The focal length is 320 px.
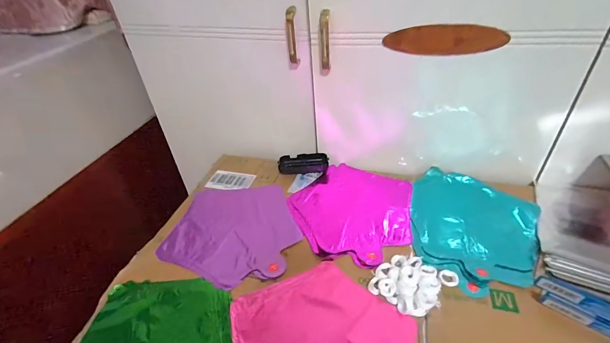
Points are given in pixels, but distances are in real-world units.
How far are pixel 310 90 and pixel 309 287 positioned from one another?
0.388m

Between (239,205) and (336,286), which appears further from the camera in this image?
(239,205)

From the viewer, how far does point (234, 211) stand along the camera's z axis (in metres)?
0.642

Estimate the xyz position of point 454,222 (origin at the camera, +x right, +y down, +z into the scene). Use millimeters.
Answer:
(266, 91, 579)

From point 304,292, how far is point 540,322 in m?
0.321

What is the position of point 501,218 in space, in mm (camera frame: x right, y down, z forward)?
(348, 84, 574)

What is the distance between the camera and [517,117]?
0.596 m

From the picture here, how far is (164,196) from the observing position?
0.991 meters

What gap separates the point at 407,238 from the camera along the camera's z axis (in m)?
0.571

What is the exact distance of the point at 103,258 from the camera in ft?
2.801

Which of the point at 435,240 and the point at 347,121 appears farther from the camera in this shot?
the point at 347,121

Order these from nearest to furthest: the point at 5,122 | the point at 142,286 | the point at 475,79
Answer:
1. the point at 142,286
2. the point at 475,79
3. the point at 5,122

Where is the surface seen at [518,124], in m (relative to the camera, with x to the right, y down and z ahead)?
(0.397, -0.088, 0.601)

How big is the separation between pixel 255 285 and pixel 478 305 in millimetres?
325

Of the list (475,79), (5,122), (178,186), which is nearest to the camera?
(475,79)

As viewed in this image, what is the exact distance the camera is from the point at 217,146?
853 millimetres

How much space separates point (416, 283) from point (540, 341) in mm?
161

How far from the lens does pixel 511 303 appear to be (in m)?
0.459

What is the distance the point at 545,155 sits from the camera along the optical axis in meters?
0.625

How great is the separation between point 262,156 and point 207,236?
0.267 meters

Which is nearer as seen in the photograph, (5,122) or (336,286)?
(336,286)

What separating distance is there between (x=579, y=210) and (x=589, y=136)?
0.511 ft

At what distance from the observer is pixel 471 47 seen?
1.771 ft
